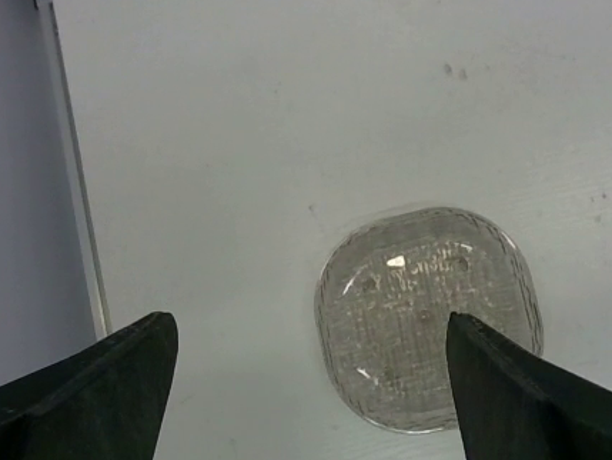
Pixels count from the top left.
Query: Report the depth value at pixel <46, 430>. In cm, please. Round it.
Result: Depth: 8 cm.
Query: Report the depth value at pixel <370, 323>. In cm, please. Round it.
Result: Depth: 39 cm.
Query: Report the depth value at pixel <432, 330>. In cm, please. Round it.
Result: Depth: 37 cm.
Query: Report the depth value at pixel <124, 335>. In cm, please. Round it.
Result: Depth: 12 cm.
